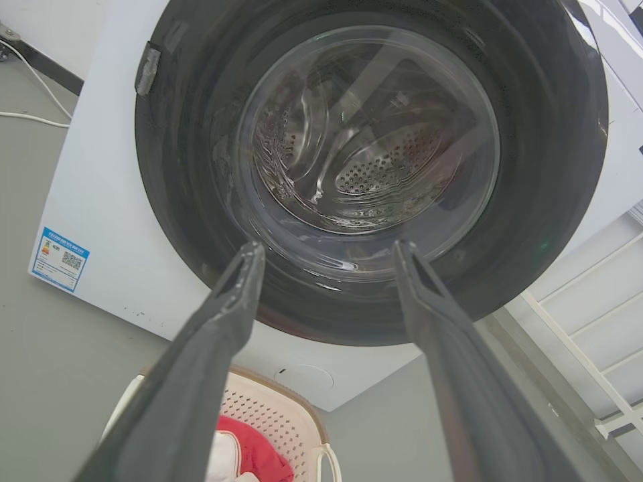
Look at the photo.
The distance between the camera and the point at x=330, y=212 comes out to 493 millimeters.
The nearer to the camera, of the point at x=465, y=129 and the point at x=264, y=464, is the point at x=465, y=129.
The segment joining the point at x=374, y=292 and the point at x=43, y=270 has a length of 544 millimeters.
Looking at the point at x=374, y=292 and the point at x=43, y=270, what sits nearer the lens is the point at x=374, y=292.
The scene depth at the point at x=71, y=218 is 481 millimeters.
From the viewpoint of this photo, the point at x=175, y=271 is 519 millimeters away.
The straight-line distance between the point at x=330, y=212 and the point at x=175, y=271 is 257 millimeters.
